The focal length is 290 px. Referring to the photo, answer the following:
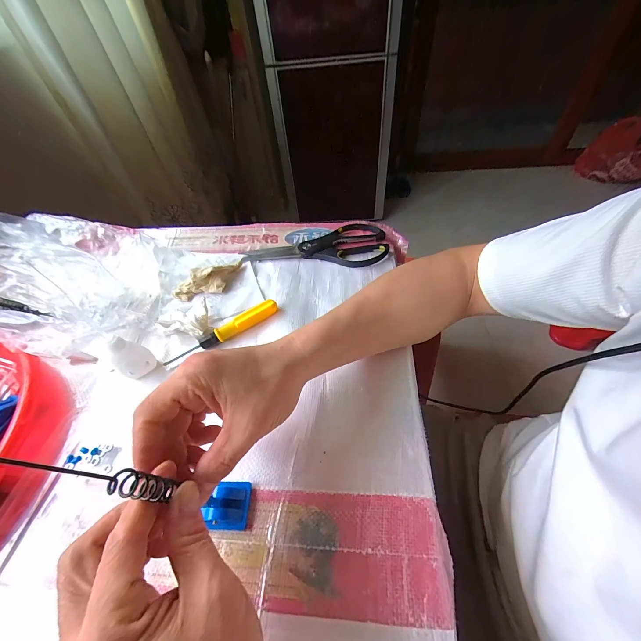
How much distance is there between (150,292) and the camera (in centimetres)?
41.5

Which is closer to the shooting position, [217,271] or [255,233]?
[217,271]

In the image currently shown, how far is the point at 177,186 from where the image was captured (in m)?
1.274

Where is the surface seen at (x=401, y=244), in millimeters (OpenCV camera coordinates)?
(133, -124, 472)

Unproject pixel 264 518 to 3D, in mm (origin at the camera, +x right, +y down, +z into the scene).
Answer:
(-46, 162, 237)

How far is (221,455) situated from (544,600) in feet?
0.946

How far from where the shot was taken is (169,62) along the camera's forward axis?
4.434ft

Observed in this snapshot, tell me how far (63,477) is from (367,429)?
0.285 metres

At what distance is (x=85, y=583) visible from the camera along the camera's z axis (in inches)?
5.58

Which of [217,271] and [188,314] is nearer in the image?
[188,314]

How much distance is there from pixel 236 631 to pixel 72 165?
126.8 cm

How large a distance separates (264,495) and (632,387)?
309 mm

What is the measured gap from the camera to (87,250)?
0.469 meters

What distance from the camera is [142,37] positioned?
99.6cm

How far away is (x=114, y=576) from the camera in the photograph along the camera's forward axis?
13.2 cm

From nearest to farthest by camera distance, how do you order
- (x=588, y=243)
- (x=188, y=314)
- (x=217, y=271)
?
(x=588, y=243), (x=188, y=314), (x=217, y=271)

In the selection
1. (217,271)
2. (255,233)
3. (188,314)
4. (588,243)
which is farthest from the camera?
(255,233)

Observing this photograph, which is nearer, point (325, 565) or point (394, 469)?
point (325, 565)

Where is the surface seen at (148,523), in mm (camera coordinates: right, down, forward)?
(-91, 107, 152)

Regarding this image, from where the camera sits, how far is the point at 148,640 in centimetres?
12.3

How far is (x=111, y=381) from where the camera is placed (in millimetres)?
333

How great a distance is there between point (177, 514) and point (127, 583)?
0.033m

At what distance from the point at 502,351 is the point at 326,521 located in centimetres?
55.3
